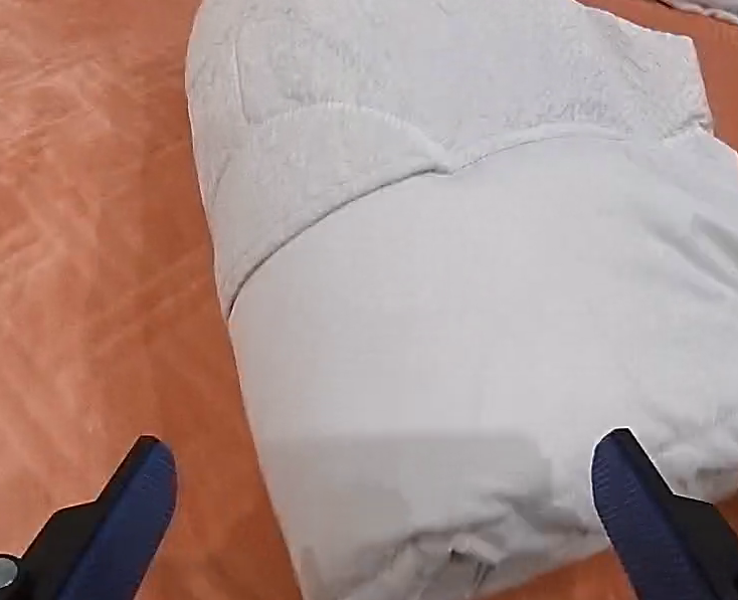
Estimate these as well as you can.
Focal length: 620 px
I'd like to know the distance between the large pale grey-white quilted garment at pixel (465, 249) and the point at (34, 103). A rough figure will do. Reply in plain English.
Measured point to point, the large pale grey-white quilted garment at pixel (465, 249) and the point at (34, 103) are 37 centimetres apart.
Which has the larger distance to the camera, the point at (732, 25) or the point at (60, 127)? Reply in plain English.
Of the pair the point at (732, 25) and the point at (60, 127), the one farther out is the point at (732, 25).
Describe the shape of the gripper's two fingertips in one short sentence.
They are long and narrow with angled, blunt tips.
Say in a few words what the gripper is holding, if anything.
nothing, jaws are open
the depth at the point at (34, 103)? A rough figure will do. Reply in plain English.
The point at (34, 103) lies at roughly 40 centimetres from the camera.
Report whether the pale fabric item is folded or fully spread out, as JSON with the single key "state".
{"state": "folded"}
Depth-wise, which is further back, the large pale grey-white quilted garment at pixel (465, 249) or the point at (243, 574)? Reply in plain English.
From the camera's viewpoint, the farther of the large pale grey-white quilted garment at pixel (465, 249) and the point at (243, 574) is the point at (243, 574).
